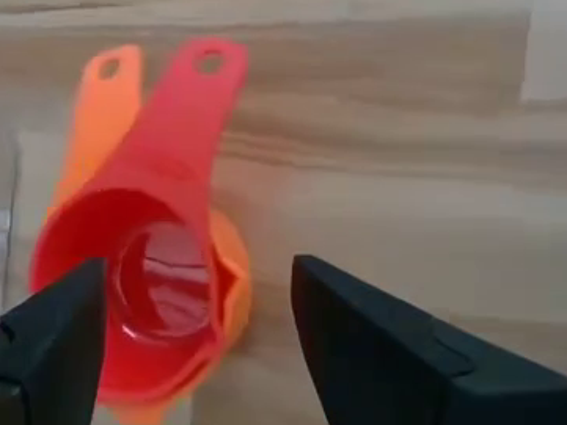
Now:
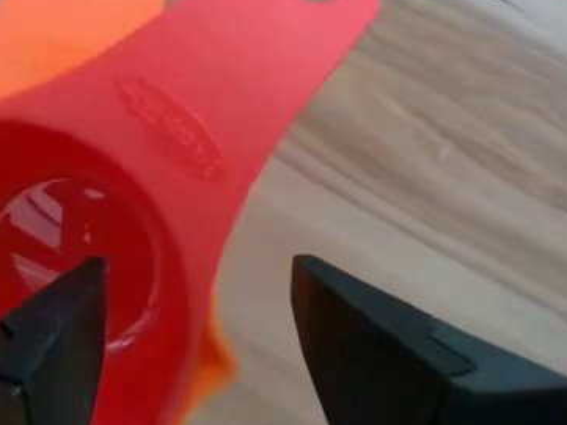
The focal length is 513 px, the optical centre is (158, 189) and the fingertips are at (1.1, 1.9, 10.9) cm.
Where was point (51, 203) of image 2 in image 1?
[153, 247]
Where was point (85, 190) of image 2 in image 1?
[160, 225]
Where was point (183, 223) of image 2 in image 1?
[185, 207]
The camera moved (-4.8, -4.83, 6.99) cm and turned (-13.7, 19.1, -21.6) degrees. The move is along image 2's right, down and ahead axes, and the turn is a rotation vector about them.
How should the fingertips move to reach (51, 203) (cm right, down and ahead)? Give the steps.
In image 1: (153, 247)
Lens distortion: small
Without the rotation = (153, 247) rotated by (13.7, -19.1, 21.6) degrees = (-21, 85)
Shift in y = 85 − 203 = -118 px
Pixels from centre = 85 − 189 = -104 px
Depth = (focal length × move down − pixels from centre × move ahead) / shift = (513 × (-4.83) − (-104) × 6.99) / (-118) = (-2477.79 − (-726.96)) / (-118) = -1750.83 / (-118) = 14.8 cm
Right of the camera = (x − centre x) × depth / focal length = (51 − 158) × 14.8 / 513 = -3.1 cm
Down from the camera = (y − centre y) × depth / focal length = (203 − 189) × 14.8 / 513 = 0.4 cm
Offset = (right, down, depth) − fingertips = (-3.1, 0.4, 14.8) − (1.1, 1.9, 10.9) = (-4.2, -1.5, 3.9) cm
Between the fingers? no
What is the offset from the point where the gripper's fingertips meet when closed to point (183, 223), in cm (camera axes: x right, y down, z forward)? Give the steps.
In image 1: (185, 207)
Lens distortion: small
Without the rotation = (185, 207) rotated by (13.7, -19.1, 21.6) degrees = (27, 59)
Shift in y = 59 − 223 = -164 px
Pixels from centre = 59 − 189 = -130 px
Depth = (focal length × move down − pixels from centre × move ahead) / shift = (513 × (-4.83) − (-130) × 6.99) / (-164) = (-2477.79 − (-908.7)) / (-164) = -1569.09 / (-164) = 9.6 cm
Right of the camera = (x − centre x) × depth / focal length = (183 − 158) × 9.6 / 513 = 0.5 cm
Down from the camera = (y − centre y) × depth / focal length = (223 − 189) × 9.6 / 513 = 0.6 cm
Offset = (right, down, depth) − fingertips = (0.5, 0.6, 9.6) − (1.1, 1.9, 10.9) = (-0.6, -1.3, -1.3) cm
Between the fingers? maybe
